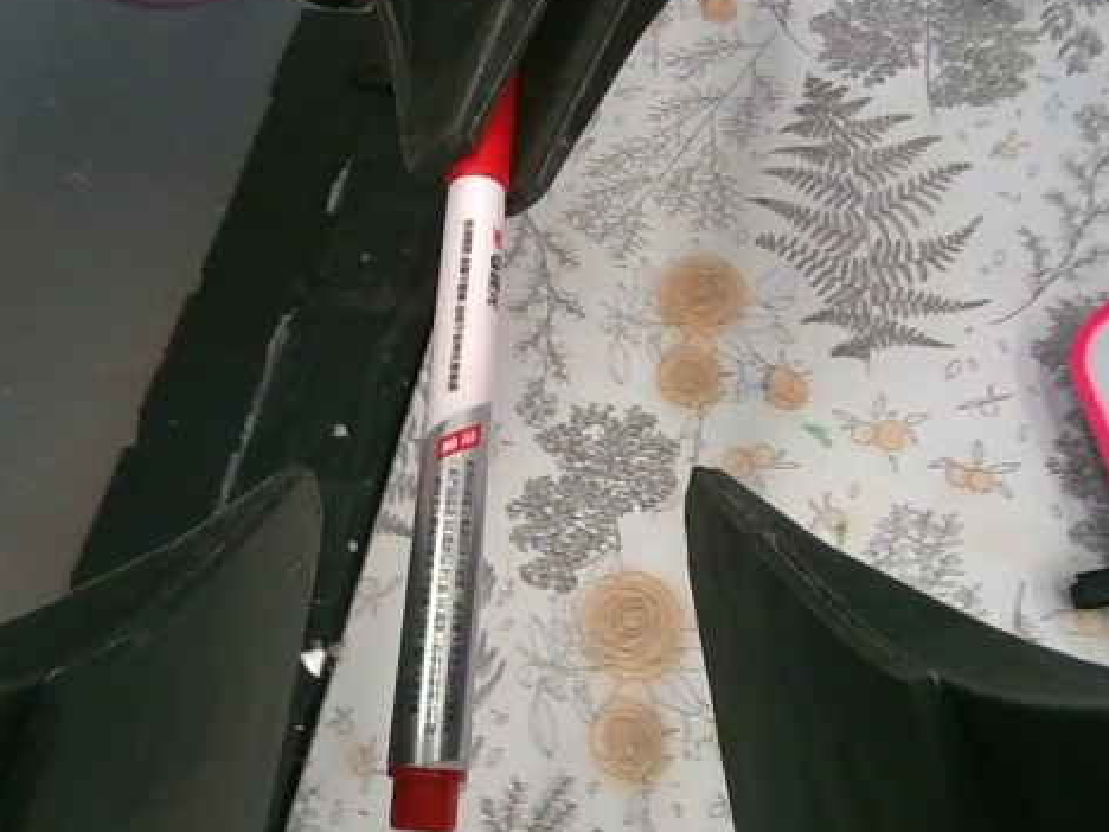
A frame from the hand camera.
the marker at <432, 688> observed depth = 0.121 m
physical length of the marker at <432, 688> = 0.110 m
